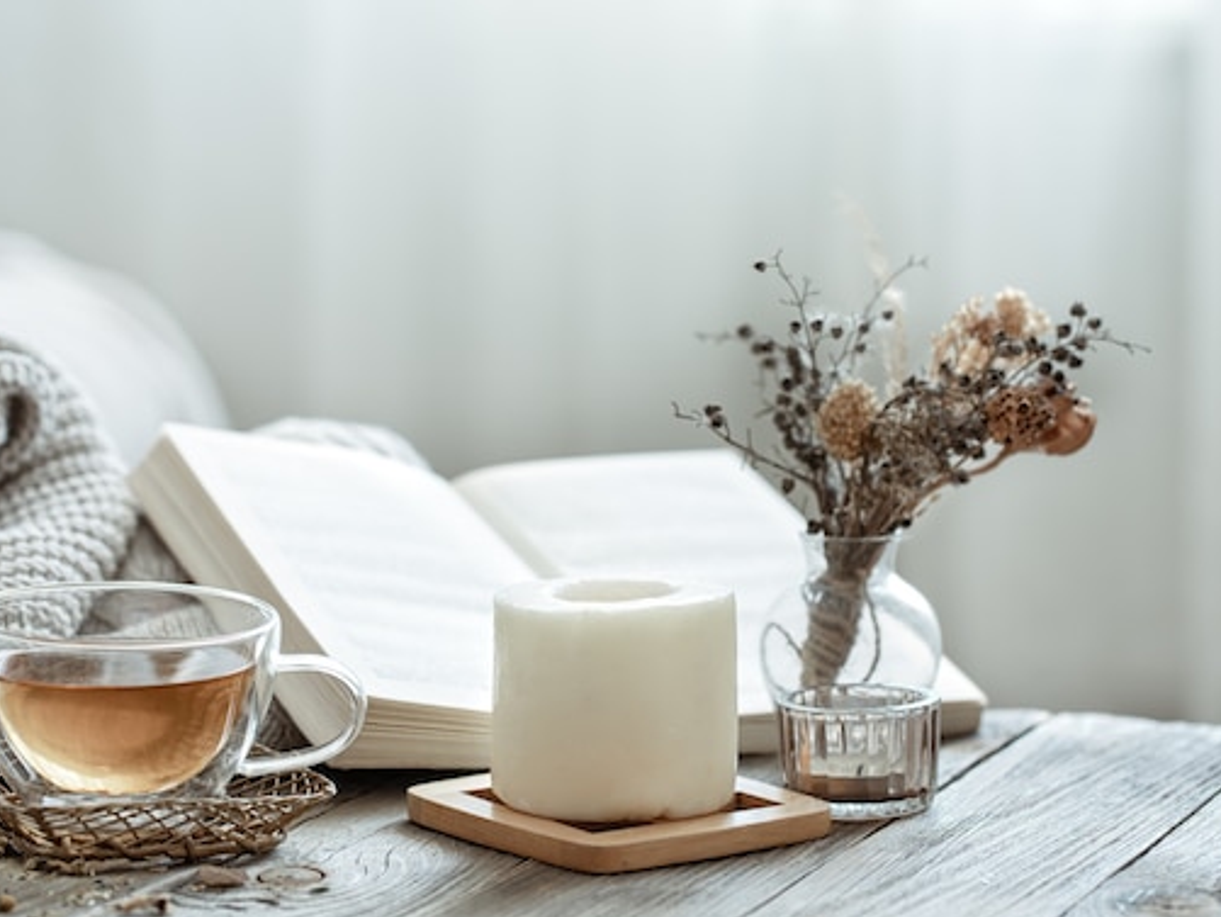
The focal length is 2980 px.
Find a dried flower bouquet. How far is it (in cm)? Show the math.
Position in the image: (896, 422)
Endpoints: (794, 499), (1081, 305)
Apparent size = sqrt((1081 - 794)^2 + (499 - 305)^2) = 346 px
Actual size ≈ 11.2 cm
Distance from the camera = focal length * actual size / apparent size = 2980 * 11.2 / 346 = 96.5 cm
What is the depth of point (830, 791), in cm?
96.3
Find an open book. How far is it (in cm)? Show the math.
Position in the image: (446, 565)
Endpoints: (169, 543), (964, 674)
Apparent size = sqrt((964 - 169)^2 + (674 - 543)^2) = 806 px
Actual size ≈ 29.0 cm
Distance from the camera = focal length * actual size / apparent size = 2980 * 29.0 / 806 = 107.2 cm
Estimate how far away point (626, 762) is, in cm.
91.5
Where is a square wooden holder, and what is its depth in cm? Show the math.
Position in the image: (616, 842)
Endpoints: (407, 813), (825, 833)
Apparent size = sqrt((825 - 407)^2 + (833 - 813)^2) = 418 px
Actual size ≈ 12.9 cm
Distance from the camera = focal length * actual size / apparent size = 2980 * 12.9 / 418 = 92.0 cm
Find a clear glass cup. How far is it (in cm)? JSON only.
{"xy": [134, 689], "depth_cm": 87.3}
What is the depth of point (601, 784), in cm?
91.5
